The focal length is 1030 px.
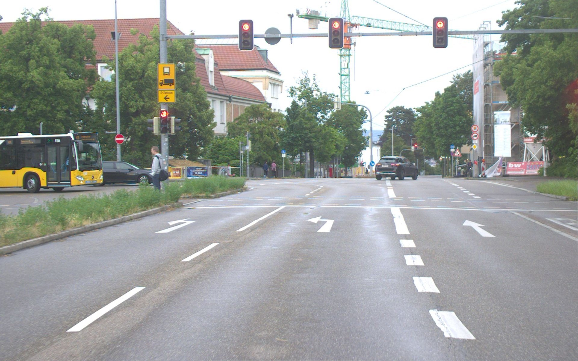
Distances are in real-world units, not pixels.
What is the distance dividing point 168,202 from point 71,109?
52.3 m

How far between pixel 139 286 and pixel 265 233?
7.77 m

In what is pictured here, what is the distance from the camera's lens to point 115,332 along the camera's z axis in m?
8.76

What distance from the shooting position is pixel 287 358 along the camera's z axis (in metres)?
7.77

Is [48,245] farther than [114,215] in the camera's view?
No

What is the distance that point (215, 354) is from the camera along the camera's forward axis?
7884mm

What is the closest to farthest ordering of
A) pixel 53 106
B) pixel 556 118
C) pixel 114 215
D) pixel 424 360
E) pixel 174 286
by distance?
pixel 424 360 < pixel 174 286 < pixel 114 215 < pixel 556 118 < pixel 53 106

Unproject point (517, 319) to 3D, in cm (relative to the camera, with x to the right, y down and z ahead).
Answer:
(218, 135, 977)

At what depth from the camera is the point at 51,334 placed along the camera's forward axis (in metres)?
8.83

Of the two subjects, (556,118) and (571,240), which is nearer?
(571,240)

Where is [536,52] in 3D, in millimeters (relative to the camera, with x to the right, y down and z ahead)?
(17683, -8760, 73143)

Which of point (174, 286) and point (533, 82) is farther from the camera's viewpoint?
point (533, 82)

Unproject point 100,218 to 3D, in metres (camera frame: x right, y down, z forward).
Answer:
(-4.18, 0.93, 23.09)

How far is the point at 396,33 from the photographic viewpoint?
35.3 meters

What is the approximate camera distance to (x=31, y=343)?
8425 millimetres

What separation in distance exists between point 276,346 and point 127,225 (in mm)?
15501

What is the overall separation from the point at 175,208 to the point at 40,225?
29.2ft

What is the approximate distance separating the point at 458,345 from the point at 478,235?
12.2 metres

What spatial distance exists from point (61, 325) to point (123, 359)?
5.75 feet

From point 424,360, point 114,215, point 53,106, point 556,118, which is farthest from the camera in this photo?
point 53,106

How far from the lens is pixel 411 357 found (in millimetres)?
7985

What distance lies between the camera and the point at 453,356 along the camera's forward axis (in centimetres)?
791

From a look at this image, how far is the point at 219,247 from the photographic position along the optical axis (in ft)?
55.1
